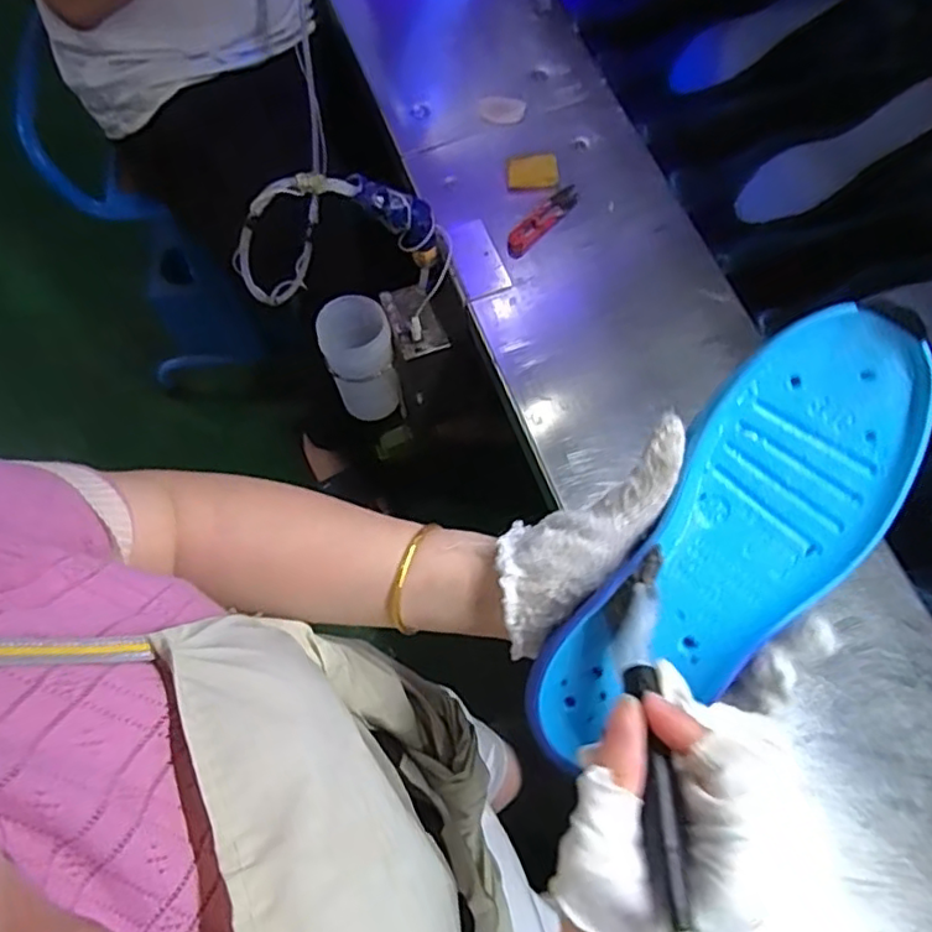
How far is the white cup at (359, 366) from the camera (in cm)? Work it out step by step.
Edges: (345, 295), (376, 422)
Actual size ≈ 14.2 cm
Size in the image = √((376 - 345)² + (422 - 295)²) = 131 px
Focal length ≈ 710 px
Depth = focal length × actual size / size in the image = 710 × 14.2 / 131 = 77.0 cm
